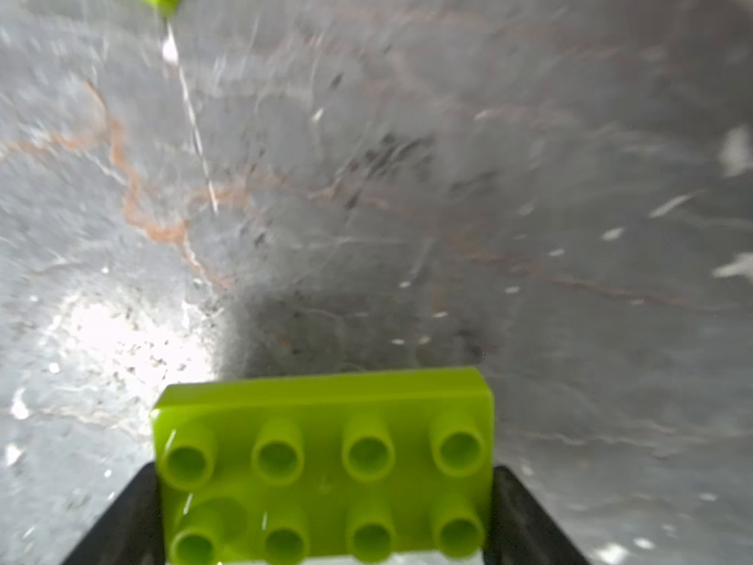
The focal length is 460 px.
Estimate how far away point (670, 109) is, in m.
0.099
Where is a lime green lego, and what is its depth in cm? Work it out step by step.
Location: (330, 464)
Endpoints: (161, 480), (491, 461)
Size in pixels = sqrt((491 - 161)^2 + (480 - 461)^2) = 331 px
Real size: about 5.8 cm
Distance = focal length * real size / size in pixels = 460 * 5.8 / 331 = 8.1 cm
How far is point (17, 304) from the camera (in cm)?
11.5
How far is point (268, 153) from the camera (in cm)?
10.6
